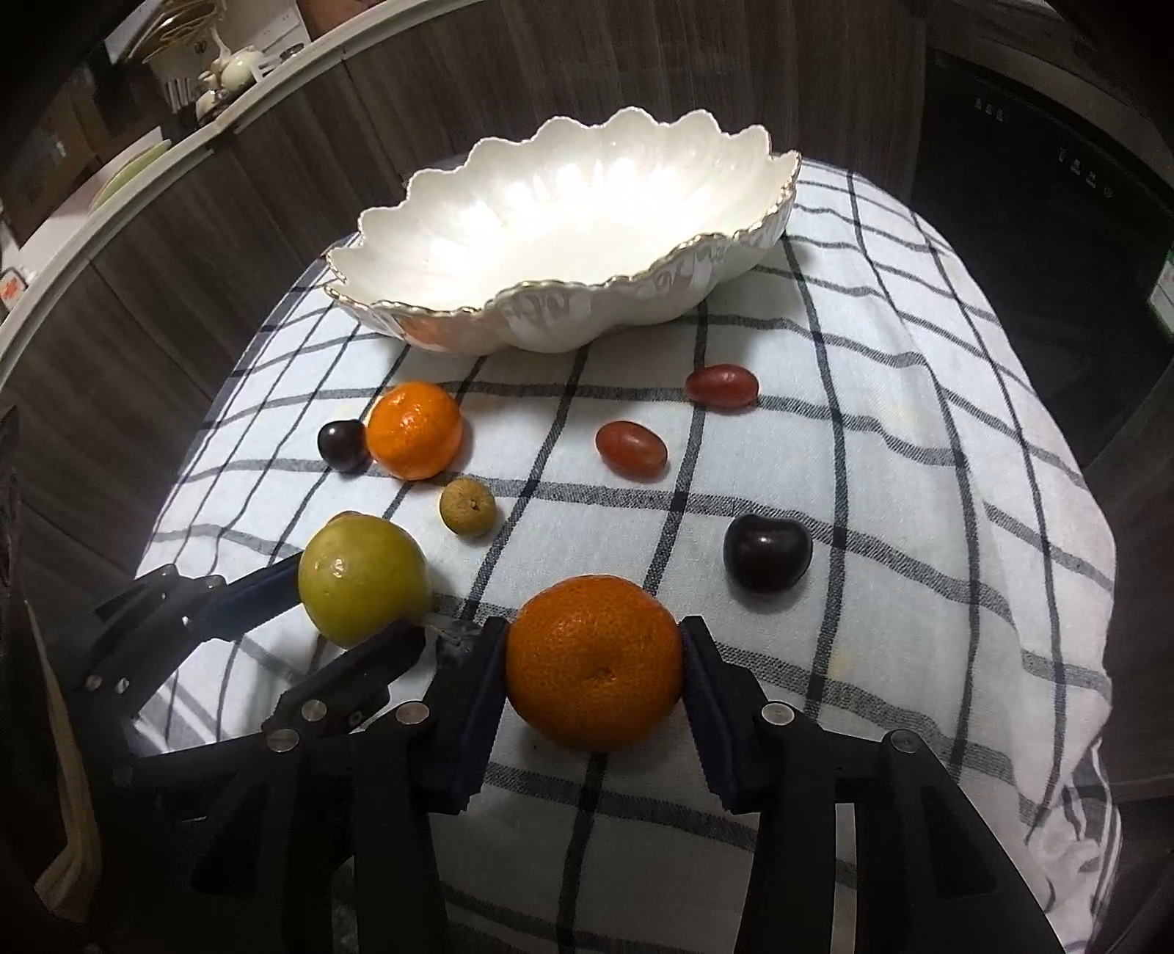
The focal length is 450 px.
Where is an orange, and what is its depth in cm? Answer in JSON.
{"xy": [593, 650], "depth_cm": 9.6}
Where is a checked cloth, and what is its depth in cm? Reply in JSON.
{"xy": [952, 604], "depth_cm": 11.8}
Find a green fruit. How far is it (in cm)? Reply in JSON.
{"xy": [360, 571], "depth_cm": 12.5}
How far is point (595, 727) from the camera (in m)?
0.09
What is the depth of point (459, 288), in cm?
26.2
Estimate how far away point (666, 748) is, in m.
0.12
